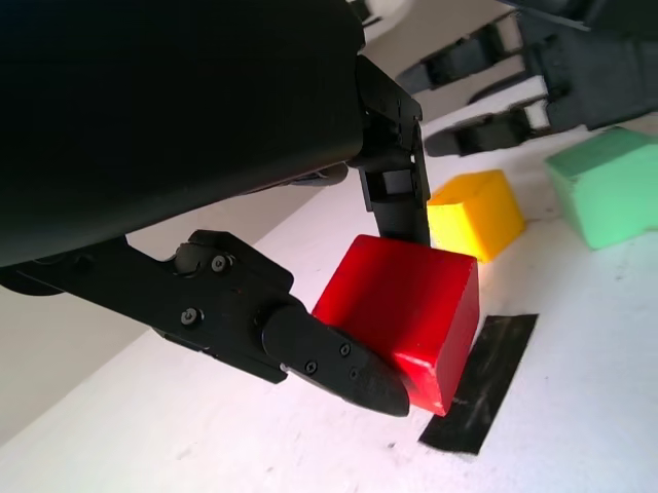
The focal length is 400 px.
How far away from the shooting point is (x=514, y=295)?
213 millimetres

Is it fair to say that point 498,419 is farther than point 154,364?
No

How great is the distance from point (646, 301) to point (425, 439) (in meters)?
0.110

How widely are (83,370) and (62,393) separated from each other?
0.120 feet

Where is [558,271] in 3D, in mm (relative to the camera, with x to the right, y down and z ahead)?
(122, 15, 211)

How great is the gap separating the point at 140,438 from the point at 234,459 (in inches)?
5.09

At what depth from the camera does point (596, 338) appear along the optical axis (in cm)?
16.7

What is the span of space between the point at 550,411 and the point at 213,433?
0.199m

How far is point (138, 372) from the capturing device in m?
0.438

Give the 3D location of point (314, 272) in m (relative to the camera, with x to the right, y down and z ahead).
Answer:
(-0.013, 0.030, 0.399)

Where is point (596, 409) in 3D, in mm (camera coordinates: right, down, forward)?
(97, 60, 144)

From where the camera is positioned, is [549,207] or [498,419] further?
[549,207]

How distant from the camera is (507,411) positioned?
159 mm

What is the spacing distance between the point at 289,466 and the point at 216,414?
3.86 inches

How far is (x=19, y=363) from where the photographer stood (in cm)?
49.5

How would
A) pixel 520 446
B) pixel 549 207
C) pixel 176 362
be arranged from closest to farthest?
pixel 520 446
pixel 549 207
pixel 176 362

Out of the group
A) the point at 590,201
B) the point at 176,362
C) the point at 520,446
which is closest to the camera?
the point at 520,446

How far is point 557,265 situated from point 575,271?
0.036 ft

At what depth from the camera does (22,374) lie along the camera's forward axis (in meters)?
0.498

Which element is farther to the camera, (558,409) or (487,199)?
(487,199)

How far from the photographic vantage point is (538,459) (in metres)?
0.141

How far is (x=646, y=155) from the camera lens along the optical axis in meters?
0.189

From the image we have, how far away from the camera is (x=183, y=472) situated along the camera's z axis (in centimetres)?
24.2
